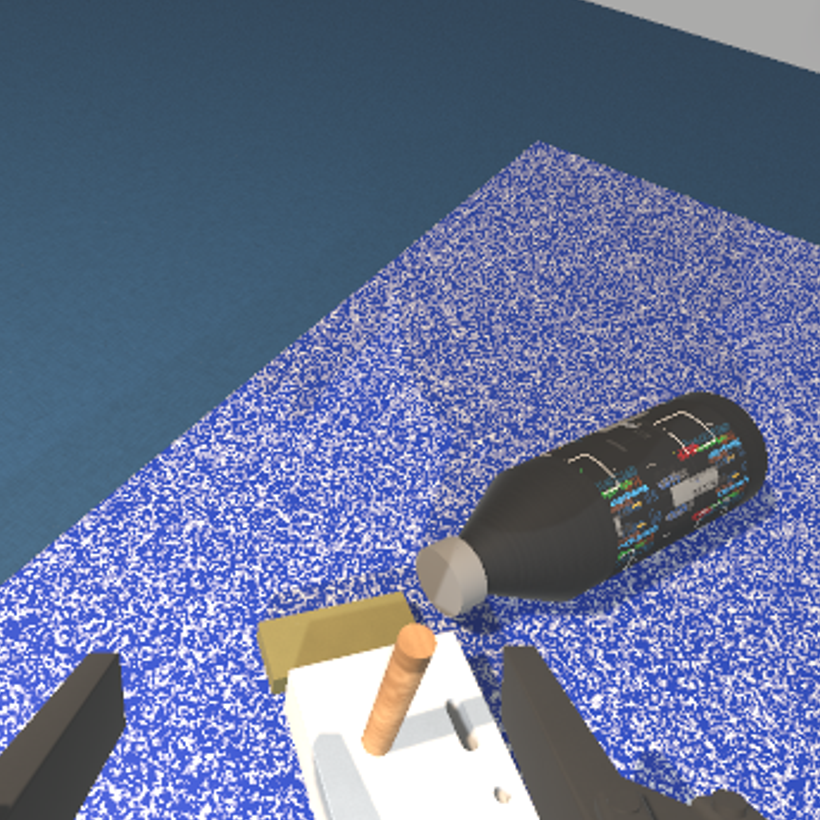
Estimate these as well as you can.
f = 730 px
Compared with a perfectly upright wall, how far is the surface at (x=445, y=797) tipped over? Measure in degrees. 90°
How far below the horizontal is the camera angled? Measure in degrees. 42°
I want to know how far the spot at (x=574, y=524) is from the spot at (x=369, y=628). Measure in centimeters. 9.2 cm
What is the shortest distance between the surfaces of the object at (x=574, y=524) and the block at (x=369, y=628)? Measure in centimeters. 0.8 cm
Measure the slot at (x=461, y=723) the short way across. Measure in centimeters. 0.7 cm
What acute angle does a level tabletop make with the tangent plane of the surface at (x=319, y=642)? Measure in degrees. 0°
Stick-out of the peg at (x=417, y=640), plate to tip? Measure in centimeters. 7.0 cm
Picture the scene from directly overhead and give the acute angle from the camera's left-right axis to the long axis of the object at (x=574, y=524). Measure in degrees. 35°
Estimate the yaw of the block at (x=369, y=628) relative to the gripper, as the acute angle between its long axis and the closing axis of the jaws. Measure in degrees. 18°
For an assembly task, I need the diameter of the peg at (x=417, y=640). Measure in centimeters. 1.1 cm
